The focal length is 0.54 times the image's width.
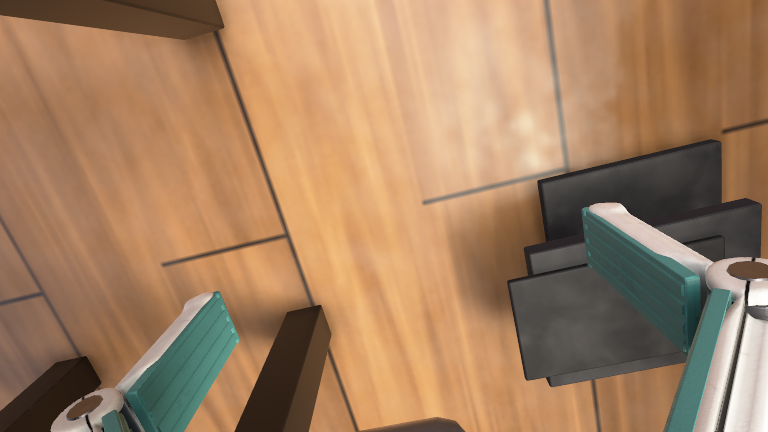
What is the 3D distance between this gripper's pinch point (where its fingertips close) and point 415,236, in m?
0.26

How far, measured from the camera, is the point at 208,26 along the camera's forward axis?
344 millimetres

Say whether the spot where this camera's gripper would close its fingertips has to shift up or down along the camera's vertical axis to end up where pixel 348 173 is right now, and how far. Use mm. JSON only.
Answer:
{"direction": "up", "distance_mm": 65}

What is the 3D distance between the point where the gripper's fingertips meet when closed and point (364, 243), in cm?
26.4

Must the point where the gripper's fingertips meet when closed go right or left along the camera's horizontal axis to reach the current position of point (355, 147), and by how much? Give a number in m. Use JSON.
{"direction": "left", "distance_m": 0.033}

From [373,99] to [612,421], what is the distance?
1.502 feet

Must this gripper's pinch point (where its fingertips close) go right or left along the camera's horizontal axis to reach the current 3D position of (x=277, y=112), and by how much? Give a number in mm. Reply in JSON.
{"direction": "left", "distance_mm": 104}

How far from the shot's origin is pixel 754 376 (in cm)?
8.2

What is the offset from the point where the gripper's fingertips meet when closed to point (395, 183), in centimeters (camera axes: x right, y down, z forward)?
(0.5, -5.6, 24.1)

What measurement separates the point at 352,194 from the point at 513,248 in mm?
171

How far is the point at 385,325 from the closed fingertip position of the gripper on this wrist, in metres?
0.31

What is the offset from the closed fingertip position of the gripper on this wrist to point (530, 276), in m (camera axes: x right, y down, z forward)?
(0.107, 0.022, 0.159)

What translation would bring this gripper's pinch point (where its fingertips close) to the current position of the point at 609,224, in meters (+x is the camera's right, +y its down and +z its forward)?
(0.068, -0.022, -0.030)

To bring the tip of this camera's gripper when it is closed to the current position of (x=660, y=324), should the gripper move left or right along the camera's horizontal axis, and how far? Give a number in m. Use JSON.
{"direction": "right", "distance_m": 0.072}

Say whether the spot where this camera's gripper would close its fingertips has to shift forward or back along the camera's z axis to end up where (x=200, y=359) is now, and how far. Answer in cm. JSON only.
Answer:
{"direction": "back", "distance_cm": 2.0}

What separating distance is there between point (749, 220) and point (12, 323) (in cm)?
71.0

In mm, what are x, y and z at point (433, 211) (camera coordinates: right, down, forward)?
(49, -4, 421)

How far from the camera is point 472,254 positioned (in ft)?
1.43

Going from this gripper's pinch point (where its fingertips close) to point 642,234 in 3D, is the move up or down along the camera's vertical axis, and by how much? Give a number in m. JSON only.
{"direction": "up", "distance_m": 0.019}

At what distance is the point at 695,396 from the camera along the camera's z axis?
74 mm
